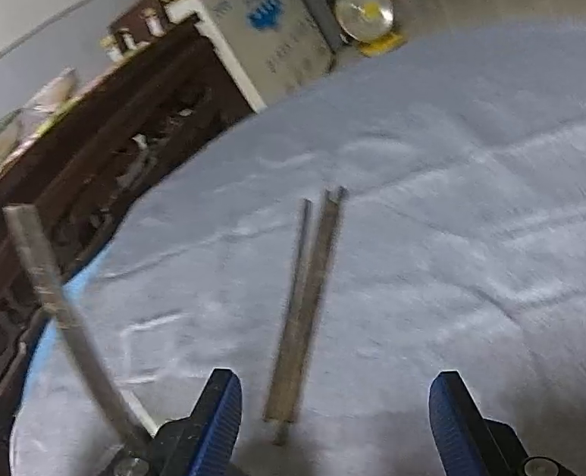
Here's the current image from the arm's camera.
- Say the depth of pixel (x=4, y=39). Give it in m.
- 1.490 m.
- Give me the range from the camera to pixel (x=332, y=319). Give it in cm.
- 33.8 cm.
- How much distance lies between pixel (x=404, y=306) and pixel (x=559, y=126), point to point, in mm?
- Estimated: 224 mm.
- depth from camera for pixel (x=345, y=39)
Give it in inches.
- 112.6 in from the camera.
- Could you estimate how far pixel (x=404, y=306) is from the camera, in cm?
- Close to 31.2 cm.
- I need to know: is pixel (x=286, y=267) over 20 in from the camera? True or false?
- False
